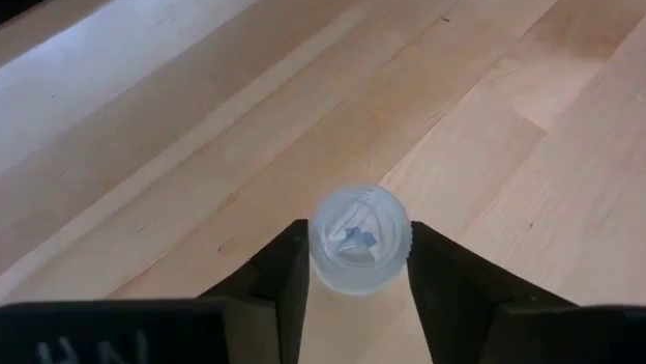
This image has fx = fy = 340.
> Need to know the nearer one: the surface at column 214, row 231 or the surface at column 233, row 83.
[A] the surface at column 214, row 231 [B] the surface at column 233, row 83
A
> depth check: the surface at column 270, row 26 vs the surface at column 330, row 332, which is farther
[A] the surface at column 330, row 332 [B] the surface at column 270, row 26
B
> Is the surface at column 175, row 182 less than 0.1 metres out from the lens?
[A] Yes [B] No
B
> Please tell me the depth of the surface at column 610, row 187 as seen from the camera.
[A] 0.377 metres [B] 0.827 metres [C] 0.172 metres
C
